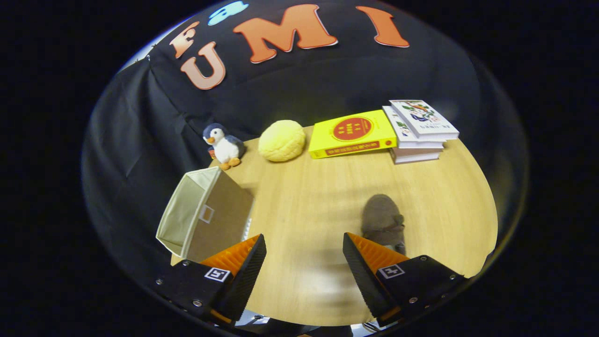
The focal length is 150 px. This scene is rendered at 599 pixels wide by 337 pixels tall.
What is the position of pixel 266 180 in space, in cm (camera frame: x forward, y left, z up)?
(50.1, 12.7, -2.4)

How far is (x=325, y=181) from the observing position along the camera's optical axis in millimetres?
421

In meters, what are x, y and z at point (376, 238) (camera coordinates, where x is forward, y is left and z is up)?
(0.210, -0.118, -0.120)

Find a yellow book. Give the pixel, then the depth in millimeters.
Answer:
(352,133), 438 millimeters

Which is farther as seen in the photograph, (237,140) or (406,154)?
(237,140)

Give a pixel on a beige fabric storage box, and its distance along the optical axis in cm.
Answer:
(206, 215), 27.5 cm

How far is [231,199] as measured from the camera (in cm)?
36.7

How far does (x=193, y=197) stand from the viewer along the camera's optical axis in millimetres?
414

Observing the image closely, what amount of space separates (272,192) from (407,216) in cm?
37.7

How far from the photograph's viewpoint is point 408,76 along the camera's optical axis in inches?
15.03

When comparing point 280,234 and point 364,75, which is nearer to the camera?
point 280,234

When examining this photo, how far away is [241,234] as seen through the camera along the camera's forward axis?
0.376 metres

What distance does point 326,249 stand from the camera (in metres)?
0.296

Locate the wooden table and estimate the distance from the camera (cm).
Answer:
(318, 196), 39.7 cm

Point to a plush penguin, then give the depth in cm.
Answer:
(223, 146), 57.1 cm

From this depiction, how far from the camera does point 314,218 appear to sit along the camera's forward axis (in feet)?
1.175

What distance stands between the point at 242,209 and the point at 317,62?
2.139 feet

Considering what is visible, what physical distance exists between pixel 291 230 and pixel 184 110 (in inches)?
44.13

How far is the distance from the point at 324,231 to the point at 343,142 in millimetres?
283

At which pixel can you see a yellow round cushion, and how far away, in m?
(281, 140), 0.460 m

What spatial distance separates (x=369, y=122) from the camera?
440 millimetres

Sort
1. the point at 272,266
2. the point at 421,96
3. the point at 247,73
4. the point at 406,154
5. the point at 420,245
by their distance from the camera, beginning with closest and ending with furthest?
the point at 420,245, the point at 272,266, the point at 406,154, the point at 421,96, the point at 247,73

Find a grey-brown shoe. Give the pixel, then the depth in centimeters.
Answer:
[382, 220], 23.4 centimeters
